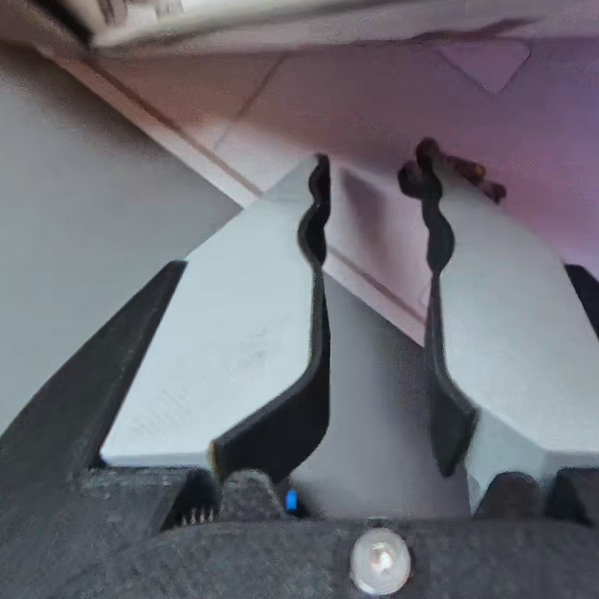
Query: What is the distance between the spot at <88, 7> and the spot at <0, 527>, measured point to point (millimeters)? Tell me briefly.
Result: A straight line from the spot at <88, 7> to the spot at <0, 527> would be 105mm long.
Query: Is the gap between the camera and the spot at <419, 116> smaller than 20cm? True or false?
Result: true
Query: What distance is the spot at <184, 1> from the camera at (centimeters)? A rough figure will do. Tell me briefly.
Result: The z-distance from the camera to the spot at <184, 1> is 15cm.
